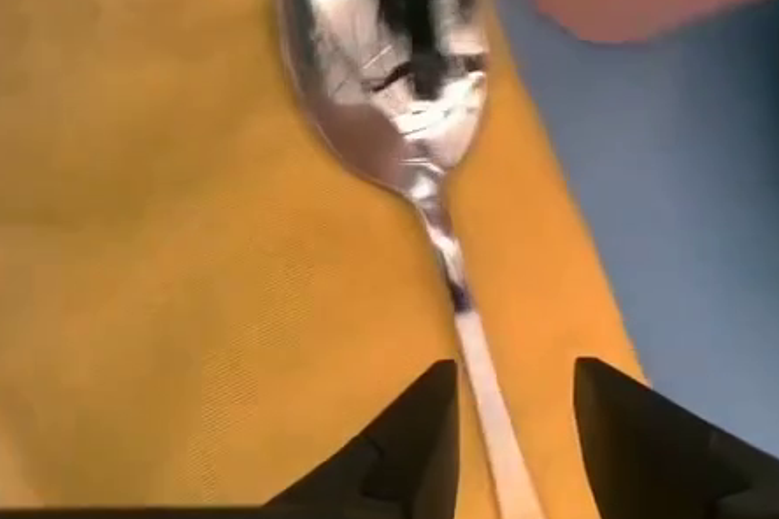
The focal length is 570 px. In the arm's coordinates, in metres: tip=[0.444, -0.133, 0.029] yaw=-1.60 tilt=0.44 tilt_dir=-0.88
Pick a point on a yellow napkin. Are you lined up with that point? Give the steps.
Yellow napkin: pixel (123, 220)
Going straight down, the gripper lands at: (475, 358)
Error right in the image ≈ -0.070 m
Error up in the image ≈ 0.031 m
Image right, in the arm's axes = (cos(yaw), sin(yaw)) = (cos(-1.60), sin(-1.60)) = (-0.029, -1.000)
Image up, in the arm's axes = (-sin(yaw), cos(yaw)) = (1.000, -0.029)
Move = error right · image right + error up · image up = -0.070 · (-0.029, -1.000) + 0.031 · (1.000, -0.029) = (0.033, 0.069) m
Goal = tip + move = (0.444, -0.133) + (0.033, 0.069) = (0.477, -0.064) m
Length of the move = √(0.033² + 0.069²) = 0.076 m
Lined up (within 0.02 m)? 0.076 ≥ 0.02, so no
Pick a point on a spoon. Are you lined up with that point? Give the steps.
Spoon: pixel (393, 62)
Going straight down, the gripper lands at: (475, 358)
Error right in the image ≈ -0.018 m
Error up in the image ≈ 0.064 m
Image right, in the arm's axes = (cos(yaw), sin(yaw)) = (cos(-1.60), sin(-1.60)) = (-0.029, -1.000)
Image up, in the arm's axes = (-sin(yaw), cos(yaw)) = (1.000, -0.029)
Move = error right · image right + error up · image up = -0.018 · (-0.029, -1.000) + 0.064 · (1.000, -0.029) = (0.065, 0.016) m
Goal = tip + move = (0.444, -0.133) + (0.065, 0.016) = (0.509, -0.117) m
Length of the move = √(0.065² + 0.016²) = 0.067 m
Lined up (within 0.02 m)? 0.067 ≥ 0.02, so no
